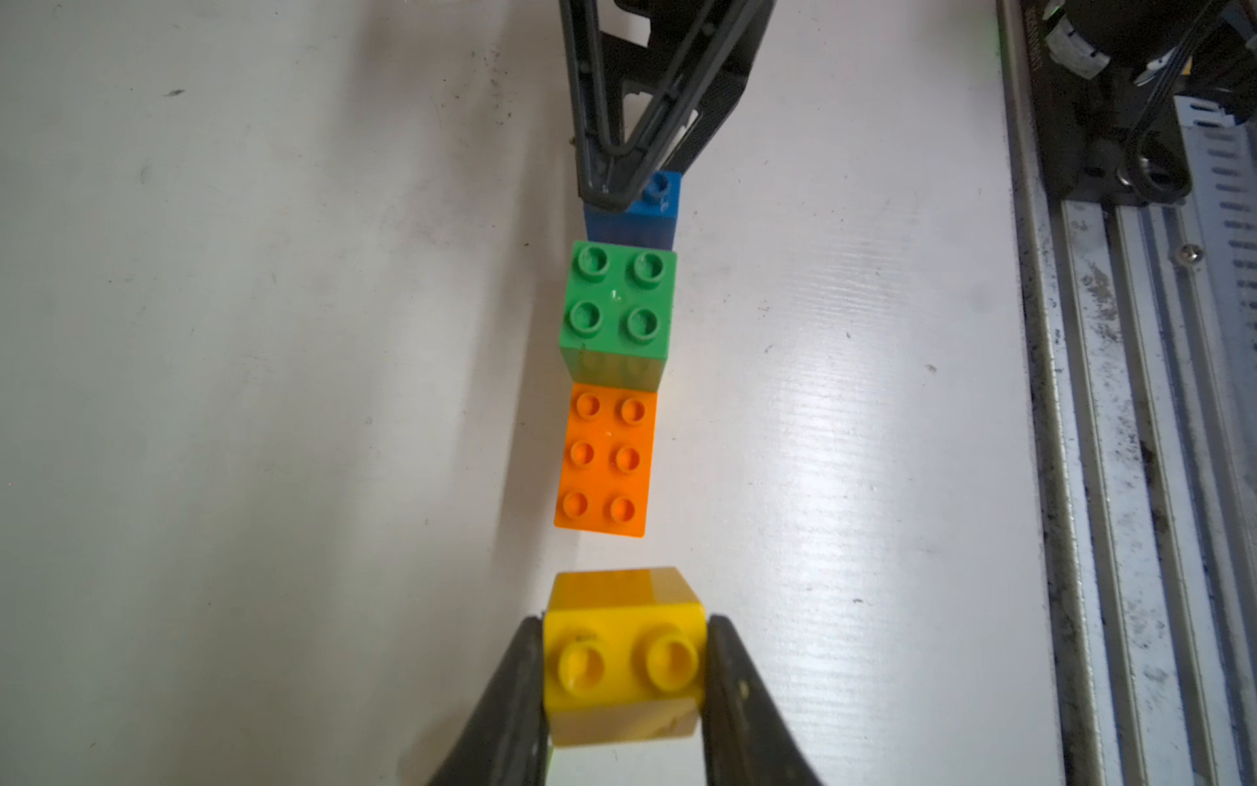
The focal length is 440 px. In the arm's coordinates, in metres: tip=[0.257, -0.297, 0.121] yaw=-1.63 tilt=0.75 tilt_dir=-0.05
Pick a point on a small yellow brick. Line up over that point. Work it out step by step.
Small yellow brick: at (622, 657)
Where the gripper would land: (627, 639)
Offset right in the picture: about -0.001 m
Offset up in the picture: about -0.001 m
Picture right, in the arm's axes = (cos(yaw), sin(yaw)) = (cos(-1.63), sin(-1.63)) = (-0.059, -0.998)
Picture up, in the arm's axes = (-sin(yaw), cos(yaw)) = (0.998, -0.059)
Move = offset right * picture right + offset up * picture up = -0.001 * (-0.059, -0.998) + (-0.001) * (0.998, -0.059) = (-0.001, 0.001) m
Goal = tip + move = (0.257, -0.297) + (-0.001, 0.001) = (0.256, -0.296) m
Length of the move = sqrt((-0.001)^2 + 0.001^2) = 0.001 m
Lined up to begin with (within 0.02 m)? 0.001 < 0.02, so yes
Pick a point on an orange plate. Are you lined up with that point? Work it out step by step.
Orange plate: at (604, 460)
Where the gripper would land: (627, 639)
Offset right in the picture: about -0.008 m
Offset up in the picture: about 0.043 m
Picture right, in the arm's axes = (cos(yaw), sin(yaw)) = (cos(-1.63), sin(-1.63)) = (-0.059, -0.998)
Picture up, in the arm's axes = (-sin(yaw), cos(yaw)) = (0.998, -0.059)
Move = offset right * picture right + offset up * picture up = -0.008 * (-0.059, -0.998) + 0.043 * (0.998, -0.059) = (0.043, 0.005) m
Goal = tip + move = (0.257, -0.297) + (0.043, 0.005) = (0.300, -0.292) m
Length of the move = sqrt(0.043^2 + 0.005^2) = 0.043 m
Lined up (within 0.02 m)? 0.043 >= 0.02, so no
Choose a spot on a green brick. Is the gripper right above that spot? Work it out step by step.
Green brick: at (617, 299)
Where the gripper would land: (627, 639)
Offset right in the picture: about -0.002 m
Offset up in the picture: about 0.085 m
Picture right, in the arm's axes = (cos(yaw), sin(yaw)) = (cos(-1.63), sin(-1.63)) = (-0.059, -0.998)
Picture up, in the arm's axes = (-sin(yaw), cos(yaw)) = (0.998, -0.059)
Move = offset right * picture right + offset up * picture up = -0.002 * (-0.059, -0.998) + 0.085 * (0.998, -0.059) = (0.085, -0.003) m
Goal = tip + move = (0.257, -0.297) + (0.085, -0.003) = (0.342, -0.300) m
Length of the move = sqrt(0.085^2 + (-0.003)^2) = 0.085 m
Lined up (within 0.02 m)? 0.085 >= 0.02, so no
